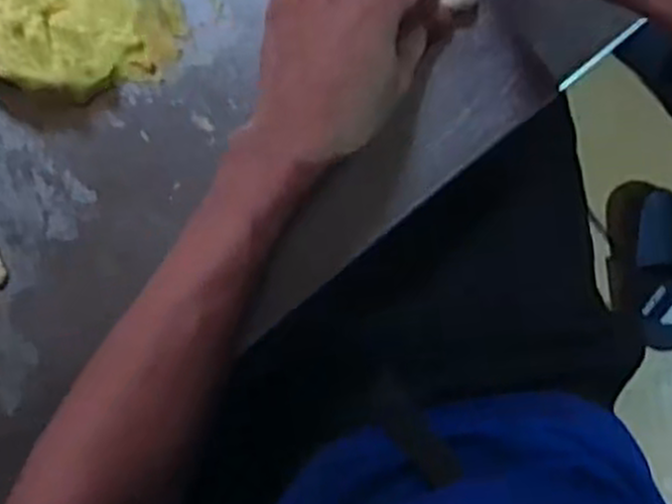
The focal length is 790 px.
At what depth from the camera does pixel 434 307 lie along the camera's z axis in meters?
0.525

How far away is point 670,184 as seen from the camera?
1364 millimetres

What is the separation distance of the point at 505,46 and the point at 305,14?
5.75 inches

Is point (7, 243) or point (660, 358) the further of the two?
point (660, 358)

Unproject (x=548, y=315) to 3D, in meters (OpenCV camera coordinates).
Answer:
(0.153, 0.047, 0.562)

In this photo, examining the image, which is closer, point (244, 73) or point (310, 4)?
point (310, 4)

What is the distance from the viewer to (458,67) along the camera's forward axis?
0.499m

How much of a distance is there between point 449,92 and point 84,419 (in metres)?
0.289

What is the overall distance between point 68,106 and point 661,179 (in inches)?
44.91

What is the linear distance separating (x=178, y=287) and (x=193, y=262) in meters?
0.014

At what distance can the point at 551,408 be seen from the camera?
1.743ft

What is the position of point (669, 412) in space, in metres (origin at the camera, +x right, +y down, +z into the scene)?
(0.631, 0.304, 1.459)

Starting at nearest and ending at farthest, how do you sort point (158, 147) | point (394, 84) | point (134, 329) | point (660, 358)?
point (134, 329) → point (394, 84) → point (158, 147) → point (660, 358)

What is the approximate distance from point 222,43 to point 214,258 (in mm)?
159

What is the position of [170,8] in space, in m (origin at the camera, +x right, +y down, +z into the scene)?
(-0.099, -0.145, 0.487)

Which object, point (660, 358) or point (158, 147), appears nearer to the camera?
point (158, 147)

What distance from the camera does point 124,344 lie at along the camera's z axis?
1.268ft

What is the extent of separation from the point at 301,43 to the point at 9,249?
8.65 inches

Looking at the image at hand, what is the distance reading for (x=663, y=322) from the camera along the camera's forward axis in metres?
1.390

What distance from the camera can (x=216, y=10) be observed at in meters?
0.489

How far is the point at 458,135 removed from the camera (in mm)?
494

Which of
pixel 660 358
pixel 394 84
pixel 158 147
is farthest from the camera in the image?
pixel 660 358

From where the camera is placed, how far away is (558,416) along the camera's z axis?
52.4cm
